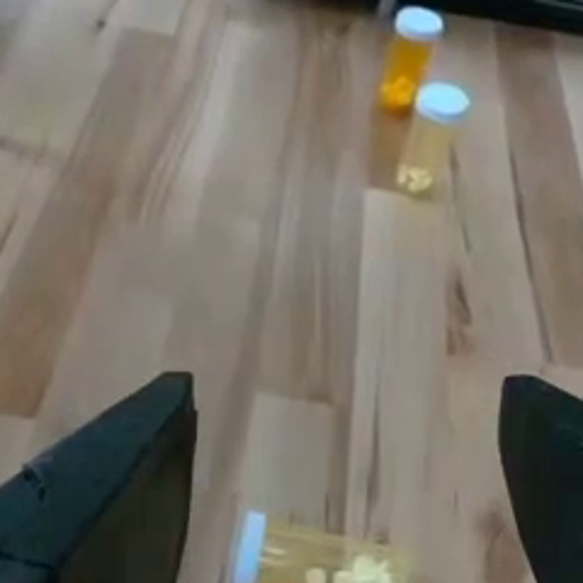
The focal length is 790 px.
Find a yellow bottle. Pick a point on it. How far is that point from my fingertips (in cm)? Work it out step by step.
Where the fingertips would meet: pixel (364, 413), depth: about 11.0 cm
Yellow bottle: pixel (419, 23), depth: about 45.1 cm
Forward = object depth - fingertip depth = 45.1 - 11.0 = 34.1 cm
Right of the fingertips: about 6.3 cm
Down from the fingertips: about -16.4 cm
Total distance = sqrt(forward^2 + right^2 + down^2) = sqrt(34.1^2 + 6.3^2 + (-16.4)^2) = 38.4 cm
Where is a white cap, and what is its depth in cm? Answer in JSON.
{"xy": [440, 98], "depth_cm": 40.8}
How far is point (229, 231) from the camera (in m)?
0.410
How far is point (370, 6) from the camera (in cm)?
56.9
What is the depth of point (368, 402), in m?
0.356
